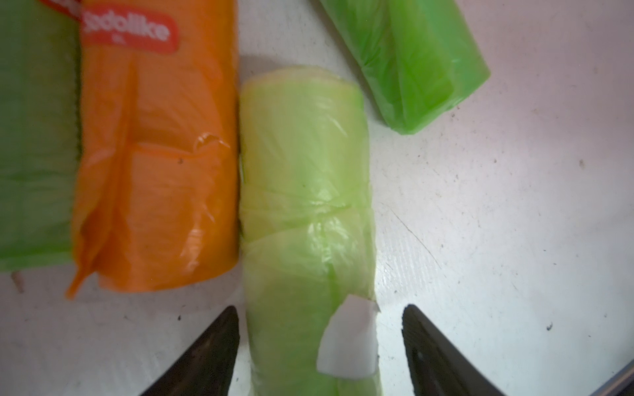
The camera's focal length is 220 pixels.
From the camera's view, would pushing the pale green roll at 301,205 on its left side make it slide toward the bright green roll at 421,62?
Yes.
After a horizontal flip of the image, would the pale green roll at 301,205 sit on the left side of the orange roll at 154,172?
Yes.
If a strip of tape covers one side edge of the picture far enough to hide the orange roll at 154,172 but not the bright green roll at 421,62, which edge is it on: left or right?
Left.
